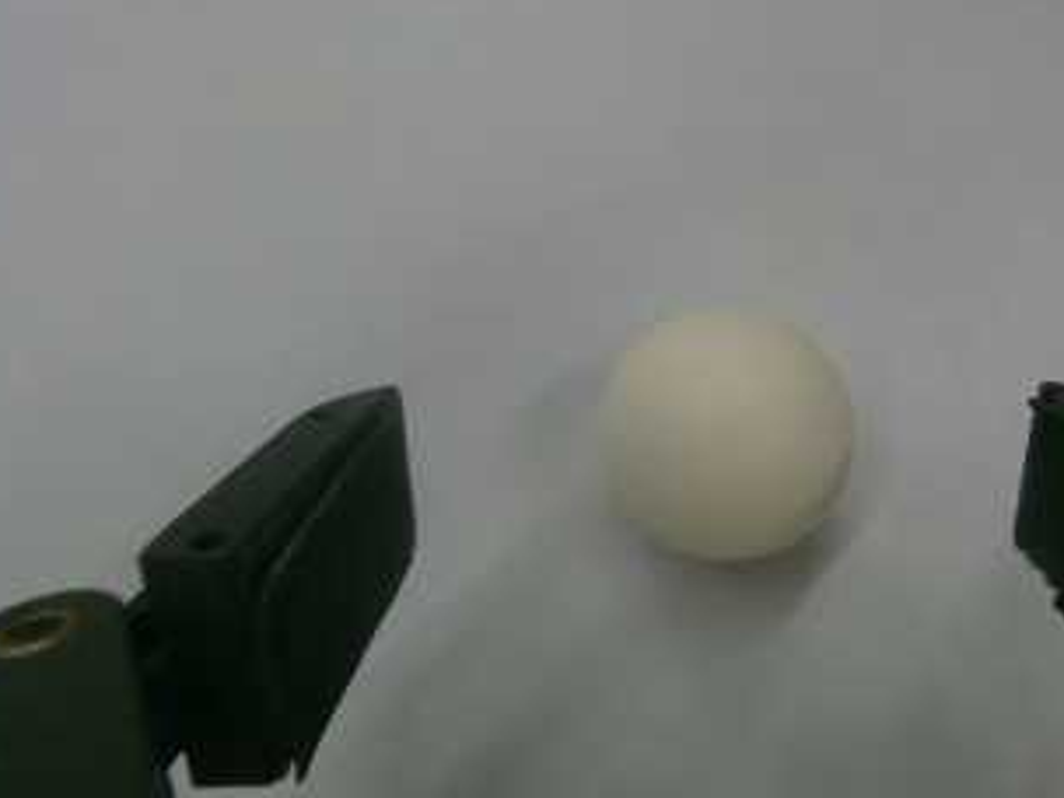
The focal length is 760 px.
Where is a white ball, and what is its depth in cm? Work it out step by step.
Location: (726, 400)
Opposite edges: (603, 435), (852, 435)
Span in the image = 852 − 603 = 249 px
True span ≈ 3.7 cm
Distance = focal length × true span ÷ span in the image = 760 × 3.7 ÷ 249 = 11.3 cm
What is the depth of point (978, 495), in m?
0.143
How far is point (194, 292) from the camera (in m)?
0.158
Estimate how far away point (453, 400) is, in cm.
14.7
